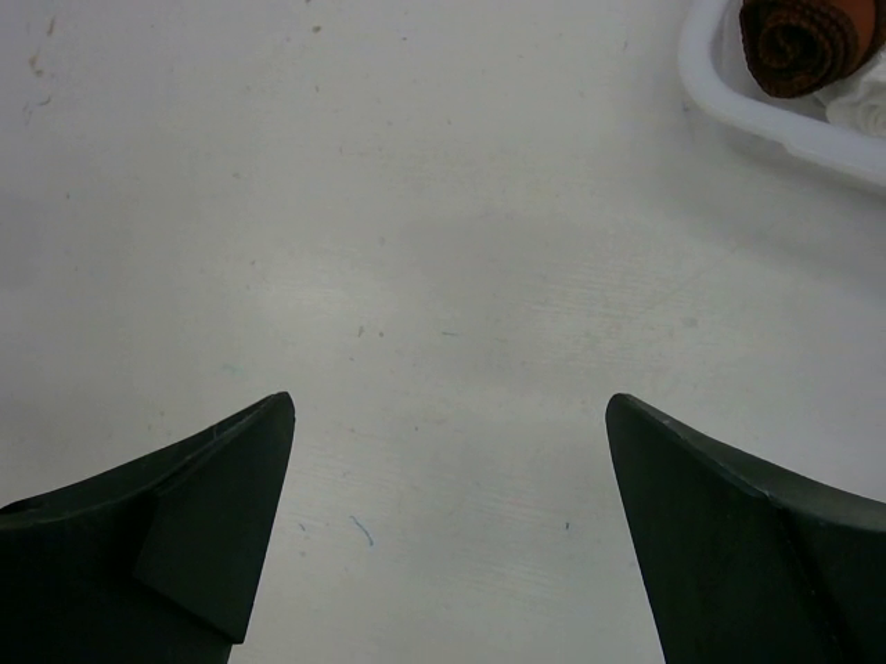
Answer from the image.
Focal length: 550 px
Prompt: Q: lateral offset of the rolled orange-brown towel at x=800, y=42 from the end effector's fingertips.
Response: right: 16.7 centimetres

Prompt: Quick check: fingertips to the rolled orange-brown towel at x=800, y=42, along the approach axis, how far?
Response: approximately 19.3 centimetres

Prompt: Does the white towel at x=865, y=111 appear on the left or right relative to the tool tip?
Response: right

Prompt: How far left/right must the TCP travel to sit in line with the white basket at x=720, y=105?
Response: right: 11.9 centimetres

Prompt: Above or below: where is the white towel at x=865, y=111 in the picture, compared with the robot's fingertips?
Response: above

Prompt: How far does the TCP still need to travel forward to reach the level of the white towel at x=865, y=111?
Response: approximately 17.2 centimetres

